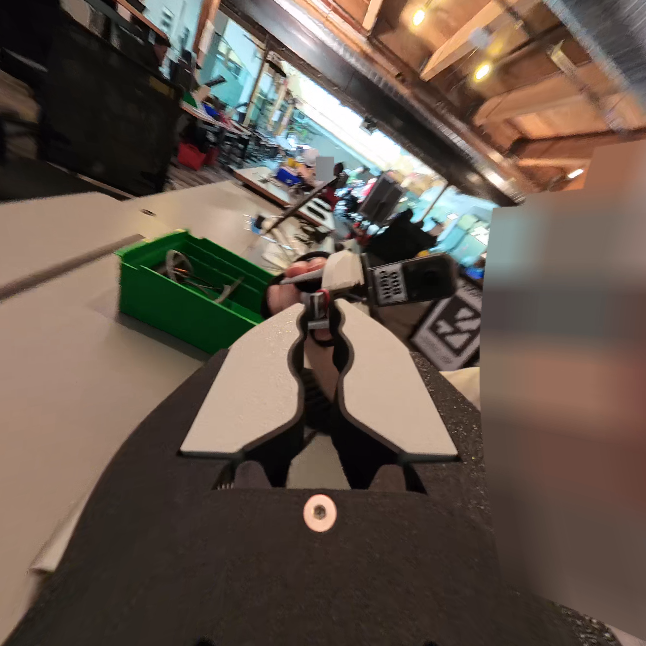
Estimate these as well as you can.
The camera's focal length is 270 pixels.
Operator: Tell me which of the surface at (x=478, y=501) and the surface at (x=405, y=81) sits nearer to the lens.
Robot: The surface at (x=478, y=501).
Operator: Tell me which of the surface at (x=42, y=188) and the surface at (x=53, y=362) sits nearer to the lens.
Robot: The surface at (x=53, y=362).
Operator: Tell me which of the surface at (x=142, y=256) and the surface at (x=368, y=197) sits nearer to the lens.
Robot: The surface at (x=142, y=256).
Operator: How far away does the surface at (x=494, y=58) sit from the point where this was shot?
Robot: 369.8 cm.
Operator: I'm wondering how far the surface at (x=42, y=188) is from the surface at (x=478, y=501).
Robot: 154.4 cm.
